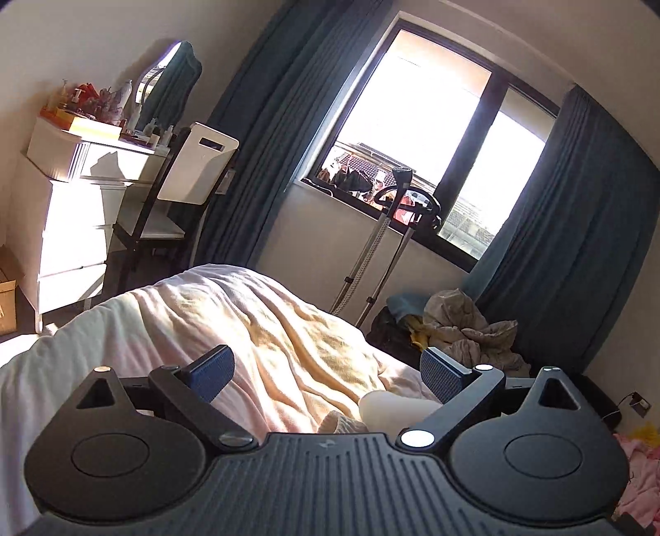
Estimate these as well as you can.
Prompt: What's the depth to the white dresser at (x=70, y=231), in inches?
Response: 29.8 inches

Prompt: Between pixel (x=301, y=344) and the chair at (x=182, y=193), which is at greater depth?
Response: the chair at (x=182, y=193)

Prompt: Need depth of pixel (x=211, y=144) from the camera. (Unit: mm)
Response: 1115 millimetres

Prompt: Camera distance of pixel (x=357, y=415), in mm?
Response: 409 millimetres

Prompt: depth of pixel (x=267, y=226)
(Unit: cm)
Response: 177.3 centimetres

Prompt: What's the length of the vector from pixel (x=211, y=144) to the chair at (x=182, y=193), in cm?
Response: 23.8 centimetres

